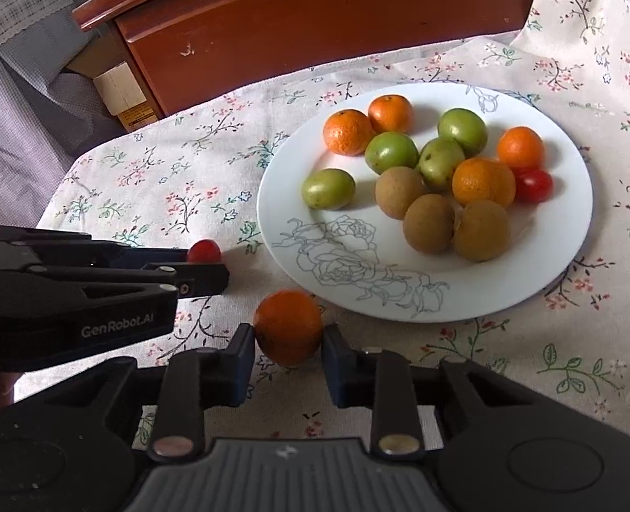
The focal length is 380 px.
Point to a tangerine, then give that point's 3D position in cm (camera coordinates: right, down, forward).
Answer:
(287, 324), at (-1.0, 2.6, 14.2)

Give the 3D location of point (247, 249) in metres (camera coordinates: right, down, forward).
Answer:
(-0.042, -0.004, 0.233)

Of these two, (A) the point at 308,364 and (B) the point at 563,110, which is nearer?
(A) the point at 308,364

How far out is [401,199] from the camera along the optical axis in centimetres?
19.6

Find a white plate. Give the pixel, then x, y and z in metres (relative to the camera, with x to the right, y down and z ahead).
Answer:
(564, 251), at (0.122, -0.001, 0.158)

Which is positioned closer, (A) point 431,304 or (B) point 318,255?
(A) point 431,304

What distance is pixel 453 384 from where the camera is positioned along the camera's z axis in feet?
0.258

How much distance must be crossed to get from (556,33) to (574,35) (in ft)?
0.063

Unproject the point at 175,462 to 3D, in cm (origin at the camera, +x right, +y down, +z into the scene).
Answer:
(-2.2, 3.4, 5.3)

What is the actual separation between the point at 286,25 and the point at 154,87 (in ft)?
0.521

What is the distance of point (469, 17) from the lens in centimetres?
29.6

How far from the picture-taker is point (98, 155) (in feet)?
1.249

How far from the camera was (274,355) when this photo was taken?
0.145m

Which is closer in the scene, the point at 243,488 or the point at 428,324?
the point at 243,488

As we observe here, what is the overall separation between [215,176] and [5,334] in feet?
0.737

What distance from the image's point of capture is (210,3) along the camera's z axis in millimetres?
290

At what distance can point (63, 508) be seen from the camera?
0.036m

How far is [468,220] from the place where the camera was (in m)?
0.169

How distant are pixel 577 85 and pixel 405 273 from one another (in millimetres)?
249
